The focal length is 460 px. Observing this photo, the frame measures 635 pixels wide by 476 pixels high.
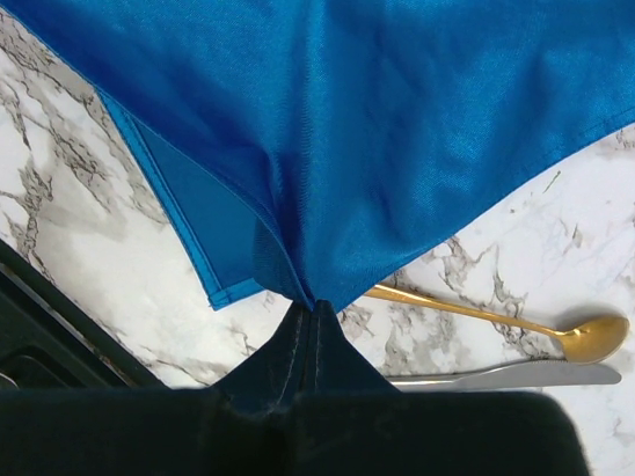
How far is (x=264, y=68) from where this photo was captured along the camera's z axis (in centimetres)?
19.4

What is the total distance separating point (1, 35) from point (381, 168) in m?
0.171

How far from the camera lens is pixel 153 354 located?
27.2 cm

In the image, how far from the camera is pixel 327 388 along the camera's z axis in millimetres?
78

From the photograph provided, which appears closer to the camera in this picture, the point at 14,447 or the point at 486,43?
the point at 14,447

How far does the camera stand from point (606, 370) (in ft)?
0.975

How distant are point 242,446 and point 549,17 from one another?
0.726 feet

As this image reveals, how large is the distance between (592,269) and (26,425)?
296mm

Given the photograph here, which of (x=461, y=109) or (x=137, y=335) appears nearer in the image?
(x=461, y=109)

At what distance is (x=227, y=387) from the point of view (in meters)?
0.079

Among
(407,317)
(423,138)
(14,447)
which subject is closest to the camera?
(14,447)

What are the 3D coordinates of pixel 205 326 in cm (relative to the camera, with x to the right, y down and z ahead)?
(-6.5, 5.1, 26.6)

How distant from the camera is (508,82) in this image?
207mm

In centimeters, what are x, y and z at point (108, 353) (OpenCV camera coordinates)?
(-12.5, 6.9, 27.2)

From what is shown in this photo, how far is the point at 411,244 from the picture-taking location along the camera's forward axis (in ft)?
0.732

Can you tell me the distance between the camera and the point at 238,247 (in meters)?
0.239

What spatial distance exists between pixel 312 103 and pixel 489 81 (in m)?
0.083

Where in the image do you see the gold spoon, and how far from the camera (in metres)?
(590, 338), 0.279 metres
